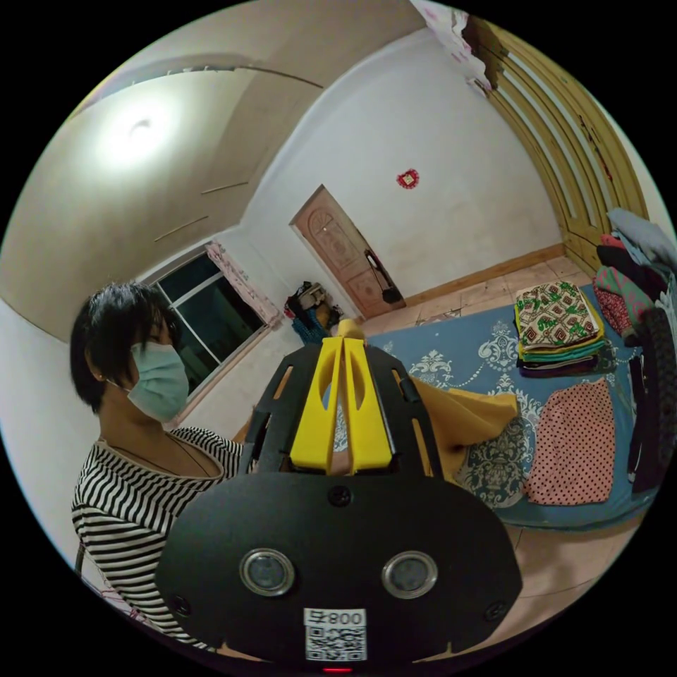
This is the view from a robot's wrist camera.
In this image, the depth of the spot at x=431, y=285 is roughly 3.54 m.
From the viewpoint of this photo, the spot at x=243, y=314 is 4.62 m away.
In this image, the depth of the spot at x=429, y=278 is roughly 3.46 m.
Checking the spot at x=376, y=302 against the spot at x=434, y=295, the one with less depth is the spot at x=434, y=295.
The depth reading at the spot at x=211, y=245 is 3.75 m.
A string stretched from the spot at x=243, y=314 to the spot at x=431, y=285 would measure 4.38 m.
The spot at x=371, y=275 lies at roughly 4.11 m from the camera.
